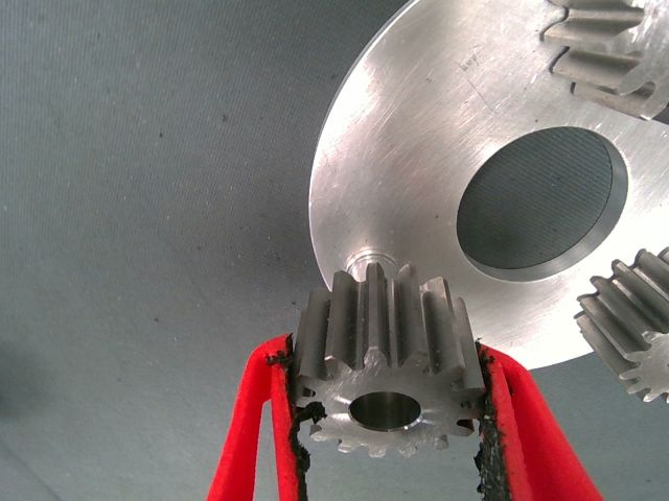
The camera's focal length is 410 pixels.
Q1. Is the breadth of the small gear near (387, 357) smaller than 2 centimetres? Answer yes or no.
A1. No.

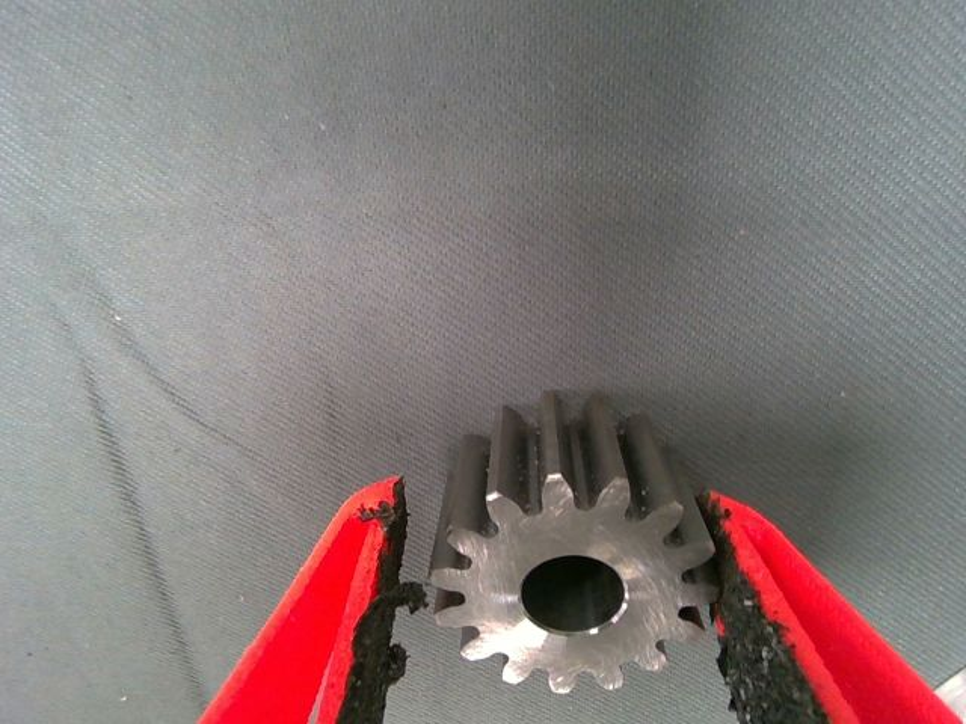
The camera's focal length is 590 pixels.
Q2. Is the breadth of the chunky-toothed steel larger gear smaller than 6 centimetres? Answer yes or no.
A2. Yes.

